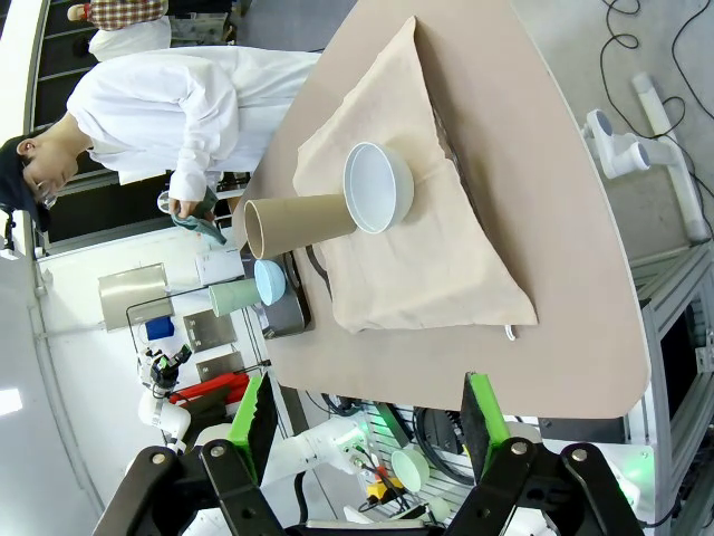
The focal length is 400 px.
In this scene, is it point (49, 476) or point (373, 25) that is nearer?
point (373, 25)

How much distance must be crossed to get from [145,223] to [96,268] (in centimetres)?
78.4

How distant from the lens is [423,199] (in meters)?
0.48

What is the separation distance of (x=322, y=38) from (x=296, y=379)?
2.09 meters

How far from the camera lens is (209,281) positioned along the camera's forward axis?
433.5 centimetres

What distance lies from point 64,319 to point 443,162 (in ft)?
15.27

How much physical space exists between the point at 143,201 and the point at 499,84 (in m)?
4.82

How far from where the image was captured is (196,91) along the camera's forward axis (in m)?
0.79

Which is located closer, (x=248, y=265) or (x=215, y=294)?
(x=215, y=294)

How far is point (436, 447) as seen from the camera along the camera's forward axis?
847 millimetres

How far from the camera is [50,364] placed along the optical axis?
340.5cm

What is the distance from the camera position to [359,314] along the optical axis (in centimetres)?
66.0

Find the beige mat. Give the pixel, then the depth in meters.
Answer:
(446, 257), 0.466 meters

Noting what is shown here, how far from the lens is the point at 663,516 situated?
0.39 meters

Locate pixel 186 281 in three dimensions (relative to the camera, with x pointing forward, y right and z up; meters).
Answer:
(4.316, -1.950, -0.052)

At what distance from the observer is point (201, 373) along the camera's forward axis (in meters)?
4.16

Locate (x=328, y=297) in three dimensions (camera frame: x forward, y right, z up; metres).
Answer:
(0.802, -0.061, -0.040)

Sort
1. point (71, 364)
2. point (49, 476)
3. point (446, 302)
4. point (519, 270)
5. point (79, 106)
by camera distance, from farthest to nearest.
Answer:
point (71, 364) → point (49, 476) → point (79, 106) → point (446, 302) → point (519, 270)
